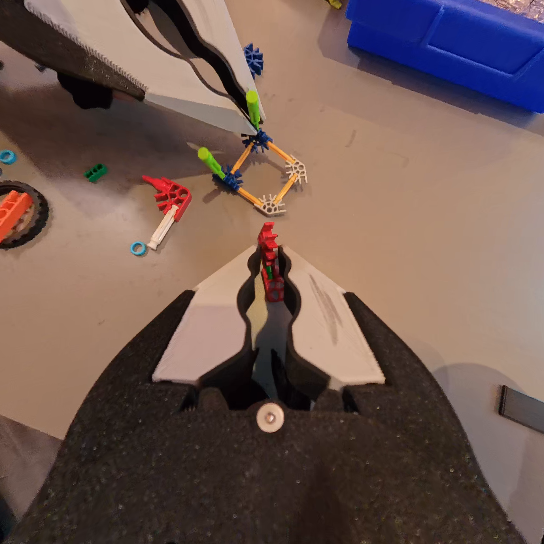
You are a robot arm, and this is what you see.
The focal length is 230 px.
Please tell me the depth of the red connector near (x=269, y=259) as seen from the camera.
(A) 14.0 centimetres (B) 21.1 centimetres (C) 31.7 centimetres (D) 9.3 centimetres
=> A
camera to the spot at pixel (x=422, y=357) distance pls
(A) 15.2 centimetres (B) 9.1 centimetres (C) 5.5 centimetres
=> A
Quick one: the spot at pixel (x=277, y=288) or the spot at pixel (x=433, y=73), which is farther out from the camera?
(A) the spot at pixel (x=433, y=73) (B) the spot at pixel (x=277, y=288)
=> A
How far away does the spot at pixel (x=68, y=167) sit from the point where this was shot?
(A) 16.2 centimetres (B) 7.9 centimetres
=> A
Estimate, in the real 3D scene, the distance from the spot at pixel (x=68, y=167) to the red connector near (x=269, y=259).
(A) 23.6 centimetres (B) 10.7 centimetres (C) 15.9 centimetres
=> C
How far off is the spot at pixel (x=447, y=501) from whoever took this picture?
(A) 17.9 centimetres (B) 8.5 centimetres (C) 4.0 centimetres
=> C
